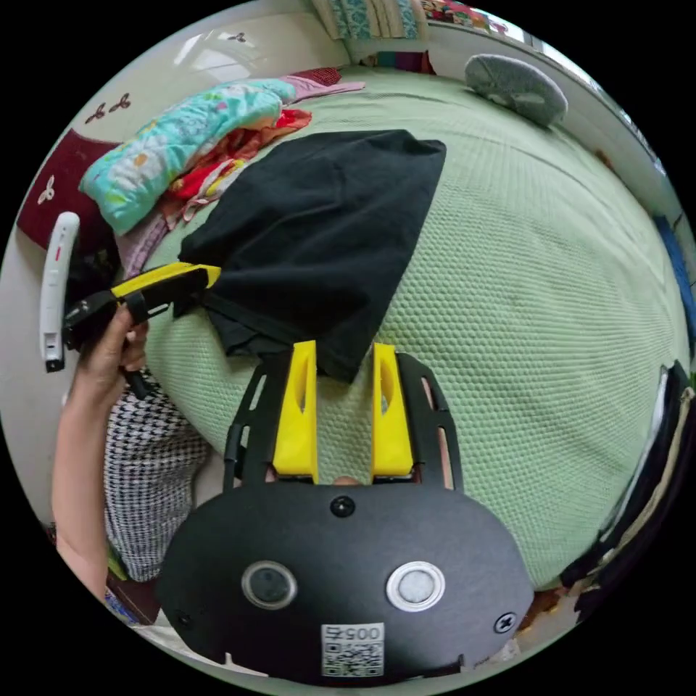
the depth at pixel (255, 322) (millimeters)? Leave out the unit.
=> 187
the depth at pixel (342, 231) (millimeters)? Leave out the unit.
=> 173
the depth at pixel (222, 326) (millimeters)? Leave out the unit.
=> 190
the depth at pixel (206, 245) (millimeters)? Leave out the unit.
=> 190
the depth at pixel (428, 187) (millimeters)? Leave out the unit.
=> 175
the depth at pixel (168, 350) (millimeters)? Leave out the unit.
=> 228
